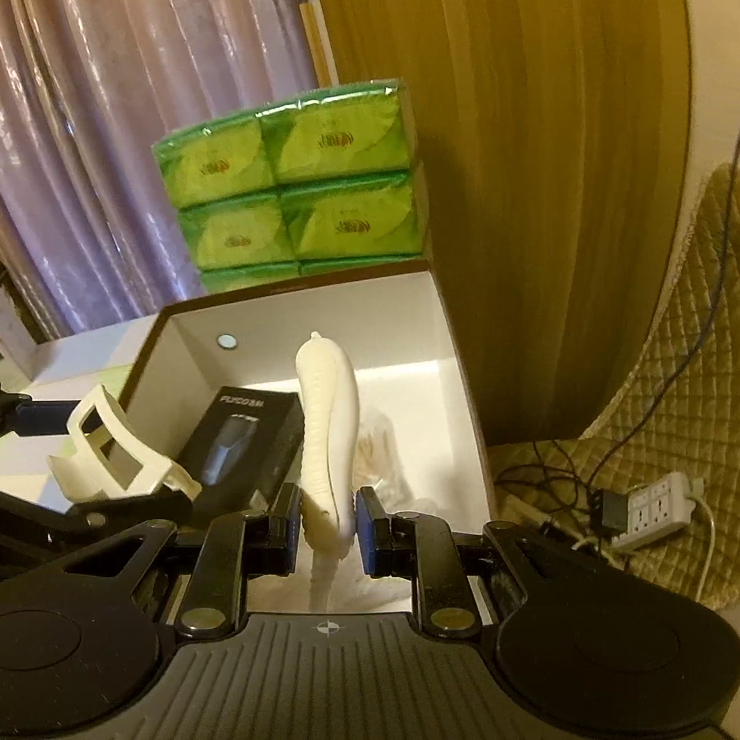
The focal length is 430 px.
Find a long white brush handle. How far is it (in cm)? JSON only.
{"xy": [329, 410], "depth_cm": 16.4}
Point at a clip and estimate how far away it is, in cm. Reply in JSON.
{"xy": [111, 449], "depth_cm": 19.1}
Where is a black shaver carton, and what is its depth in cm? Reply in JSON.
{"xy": [242, 444], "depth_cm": 33.7}
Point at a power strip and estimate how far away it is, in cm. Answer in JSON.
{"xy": [653, 506], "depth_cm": 44.7}
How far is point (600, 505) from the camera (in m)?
0.514
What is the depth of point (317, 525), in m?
0.137
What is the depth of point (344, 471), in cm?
14.9
